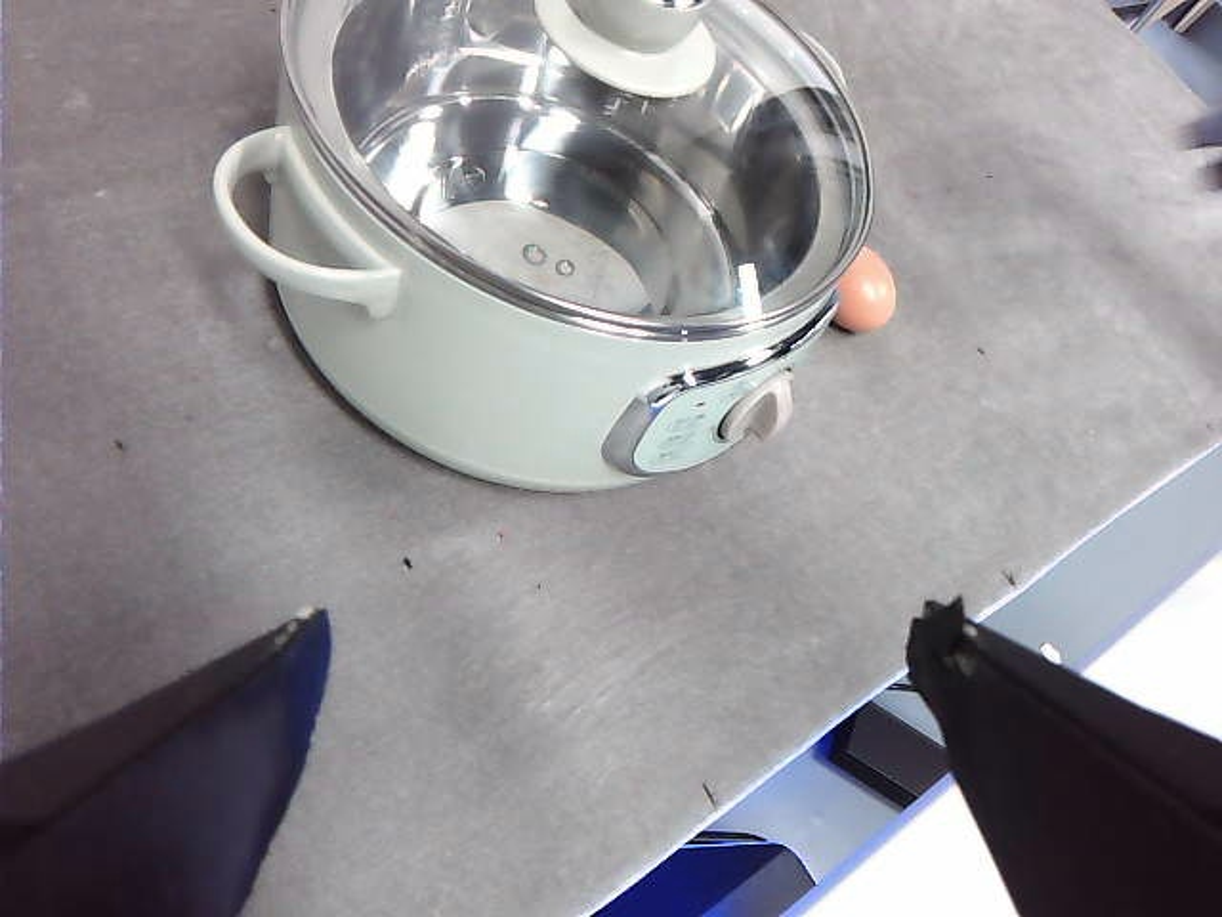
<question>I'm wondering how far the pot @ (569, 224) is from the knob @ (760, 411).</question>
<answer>Approximately 183 mm.</answer>
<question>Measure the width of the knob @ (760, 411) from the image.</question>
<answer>Approximately 34 mm.</answer>
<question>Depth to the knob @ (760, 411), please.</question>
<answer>Approximately 357 mm.</answer>
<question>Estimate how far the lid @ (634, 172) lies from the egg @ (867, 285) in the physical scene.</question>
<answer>Approximately 156 mm.</answer>
